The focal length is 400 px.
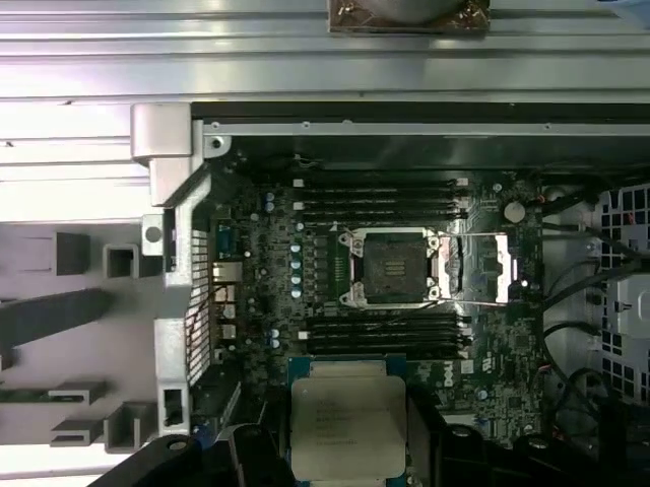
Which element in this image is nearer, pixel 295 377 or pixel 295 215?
pixel 295 377

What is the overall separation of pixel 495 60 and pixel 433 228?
0.612 feet

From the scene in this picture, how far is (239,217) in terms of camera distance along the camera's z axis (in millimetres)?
372

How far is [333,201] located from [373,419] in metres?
0.248

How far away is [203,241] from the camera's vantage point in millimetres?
323

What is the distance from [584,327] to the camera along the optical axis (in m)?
0.391

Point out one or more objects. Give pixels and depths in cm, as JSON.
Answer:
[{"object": "socket", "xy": [394, 266], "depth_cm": 37.5}]

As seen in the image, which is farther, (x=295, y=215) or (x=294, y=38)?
(x=294, y=38)

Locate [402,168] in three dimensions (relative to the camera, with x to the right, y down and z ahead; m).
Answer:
(0.074, -0.075, 0.373)

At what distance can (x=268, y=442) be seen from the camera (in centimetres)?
10.5

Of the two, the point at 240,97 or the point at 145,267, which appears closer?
the point at 145,267

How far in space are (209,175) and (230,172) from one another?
59mm

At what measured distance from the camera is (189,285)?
0.236 meters

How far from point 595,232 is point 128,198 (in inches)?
17.89

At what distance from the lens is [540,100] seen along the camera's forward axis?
402 mm

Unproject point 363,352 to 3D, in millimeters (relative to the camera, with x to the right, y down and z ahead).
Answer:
(37, 96, 373)

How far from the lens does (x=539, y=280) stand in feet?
1.251

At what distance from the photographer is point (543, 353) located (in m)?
0.382
